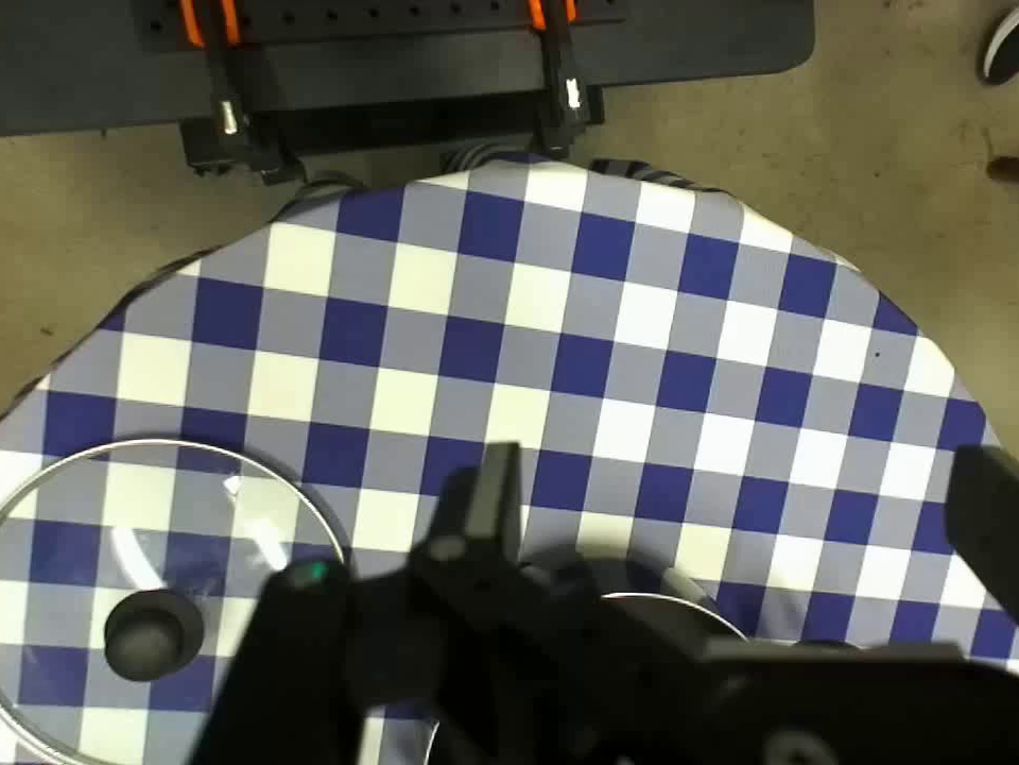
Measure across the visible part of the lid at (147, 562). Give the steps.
Physical size ≈ 23.9 cm
Edges: (14, 731), (234, 454)
Apparent size = sqrt((234 - 14)^2 + (731 - 454)^2) = 354 px
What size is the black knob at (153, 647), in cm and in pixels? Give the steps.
Physical size ≈ 5.7 cm
Edges: (153, 591), (153, 679)
Apparent size = 679 - 591 = 88 px
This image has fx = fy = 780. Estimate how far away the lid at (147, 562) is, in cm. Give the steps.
Distance = focal length * physical size / apparent size = 780 * 23.9 / 354 = 52.7 cm
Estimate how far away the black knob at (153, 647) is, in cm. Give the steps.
Distance = focal length * physical size / apparent size = 780 * 5.7 / 88 = 50.5 cm
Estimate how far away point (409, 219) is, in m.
0.52
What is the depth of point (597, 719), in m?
0.08
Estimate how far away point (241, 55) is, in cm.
48.0
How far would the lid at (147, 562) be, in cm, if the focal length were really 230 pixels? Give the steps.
Distance = focal length * physical size / apparent size = 230 * 23.9 / 354 = 15.5 cm
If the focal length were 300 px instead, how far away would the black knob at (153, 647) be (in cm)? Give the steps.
Distance = focal length * physical size / apparent size = 300 * 5.7 / 88 = 19.4 cm
